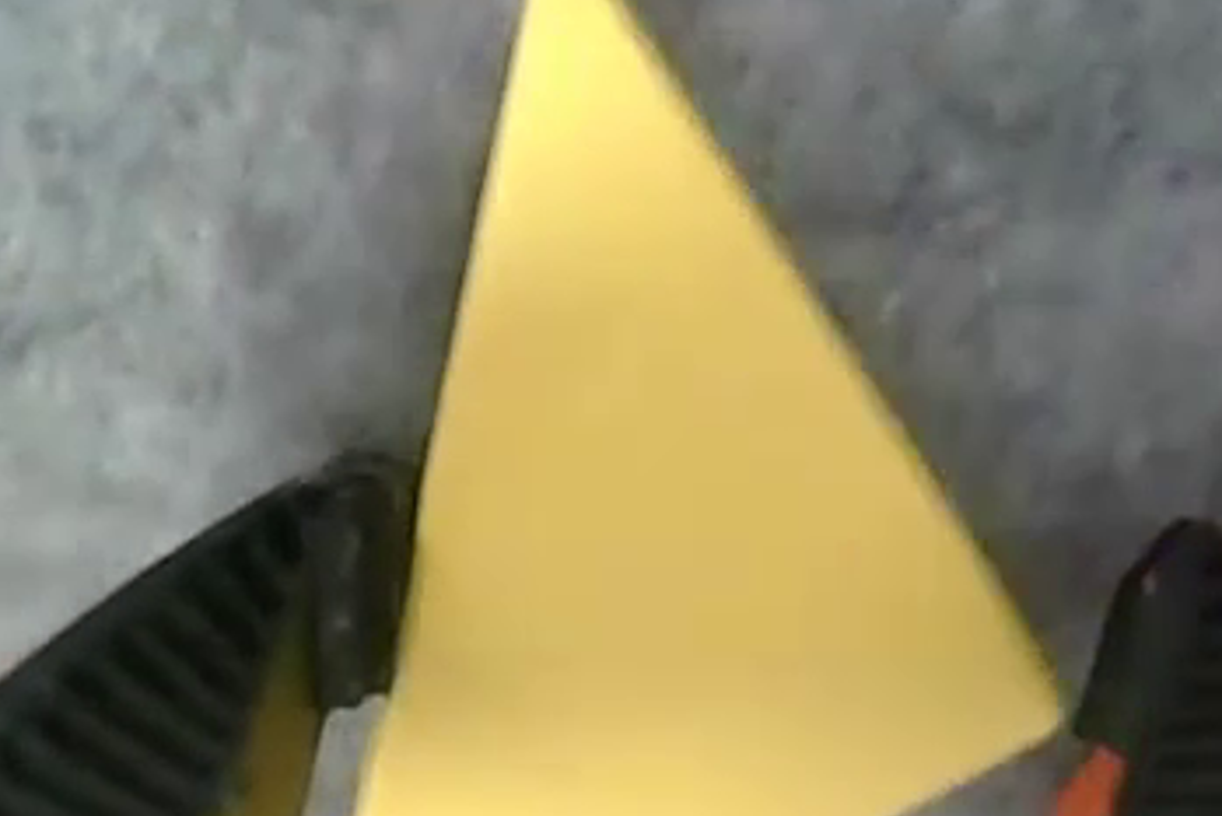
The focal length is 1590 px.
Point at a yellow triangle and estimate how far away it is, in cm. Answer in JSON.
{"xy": [716, 635], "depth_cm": 11.3}
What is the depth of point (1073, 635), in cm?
12.3
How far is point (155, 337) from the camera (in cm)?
11.5
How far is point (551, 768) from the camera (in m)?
0.117
